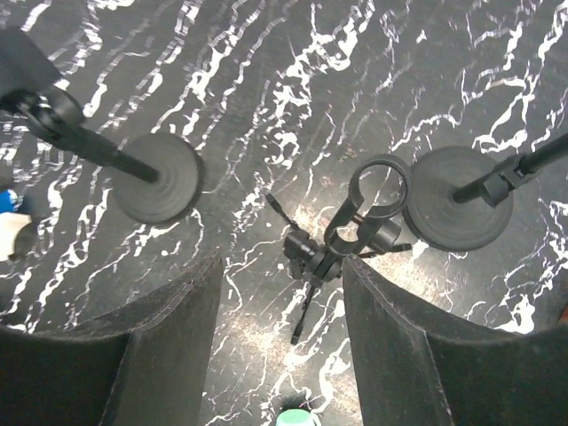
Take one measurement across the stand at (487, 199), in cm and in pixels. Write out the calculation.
True size ~ 9.2 cm
Edges: (483, 155), (492, 240)
Size in pixels = sqrt((492 - 483)**2 + (240 - 155)**2) = 85 px
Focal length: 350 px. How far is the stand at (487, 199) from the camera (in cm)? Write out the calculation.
Depth = focal length * true size / size in pixels = 350 * 9.2 / 85 = 37.9 cm
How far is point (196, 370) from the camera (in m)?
0.109
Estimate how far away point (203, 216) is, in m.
0.406
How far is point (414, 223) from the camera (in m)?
0.369
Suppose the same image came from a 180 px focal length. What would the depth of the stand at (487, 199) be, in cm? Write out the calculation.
Depth = focal length * true size / size in pixels = 180 * 9.2 / 85 = 19.5 cm
